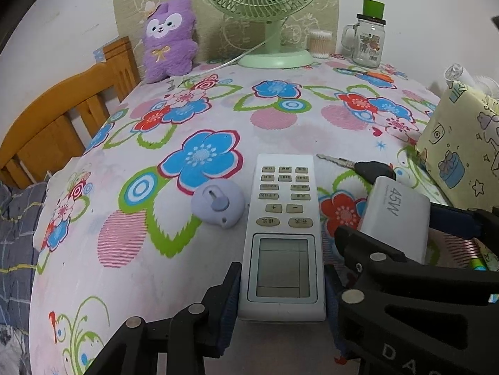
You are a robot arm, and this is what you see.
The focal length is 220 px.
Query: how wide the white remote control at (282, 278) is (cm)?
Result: 4.3 cm
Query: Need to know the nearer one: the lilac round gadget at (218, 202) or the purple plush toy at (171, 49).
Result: the lilac round gadget
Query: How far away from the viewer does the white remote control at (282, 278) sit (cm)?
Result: 10.7 cm
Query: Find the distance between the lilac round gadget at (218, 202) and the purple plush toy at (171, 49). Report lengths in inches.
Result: 16.8 in
